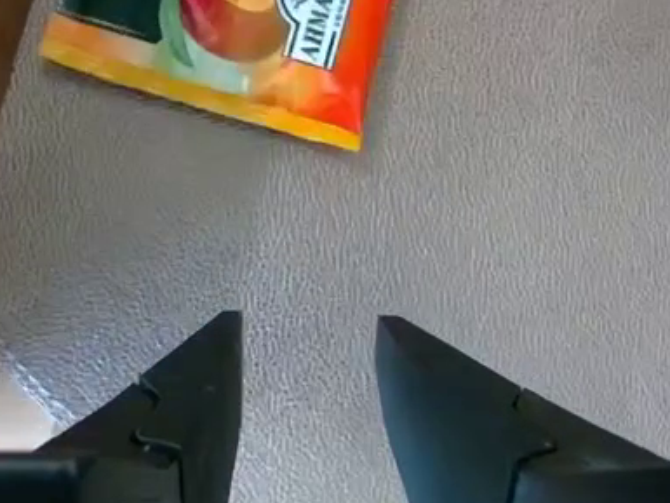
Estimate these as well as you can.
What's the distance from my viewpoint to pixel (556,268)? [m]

0.148 m

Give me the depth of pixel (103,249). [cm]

12.4 cm

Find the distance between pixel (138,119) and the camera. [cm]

12.5 cm

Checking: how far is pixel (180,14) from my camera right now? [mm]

127 mm

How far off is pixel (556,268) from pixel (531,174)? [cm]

2.4 cm

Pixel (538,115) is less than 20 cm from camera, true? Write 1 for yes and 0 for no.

1

